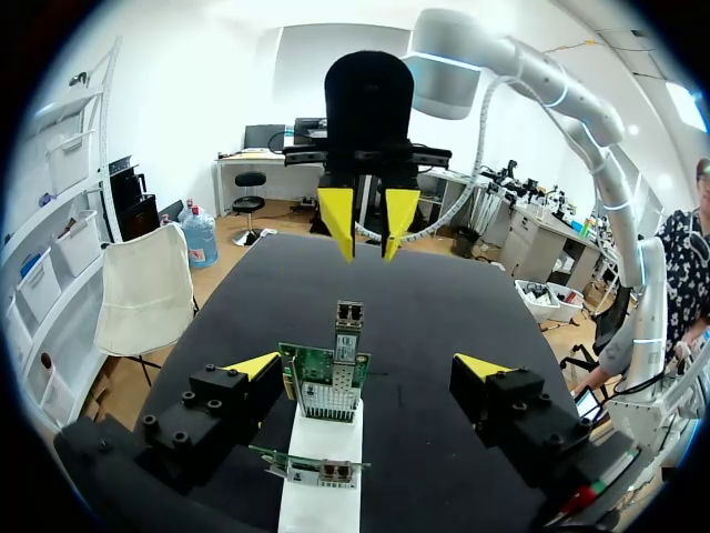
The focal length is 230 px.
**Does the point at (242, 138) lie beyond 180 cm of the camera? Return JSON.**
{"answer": true}

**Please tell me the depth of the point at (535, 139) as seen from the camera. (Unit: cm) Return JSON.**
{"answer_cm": 205.8}

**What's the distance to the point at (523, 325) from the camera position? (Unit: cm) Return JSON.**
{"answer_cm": 41.2}

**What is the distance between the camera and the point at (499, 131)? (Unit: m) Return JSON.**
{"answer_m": 2.154}

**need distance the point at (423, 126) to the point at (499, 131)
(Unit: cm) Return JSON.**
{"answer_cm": 99.4}

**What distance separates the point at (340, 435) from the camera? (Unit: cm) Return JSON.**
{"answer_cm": 21.7}

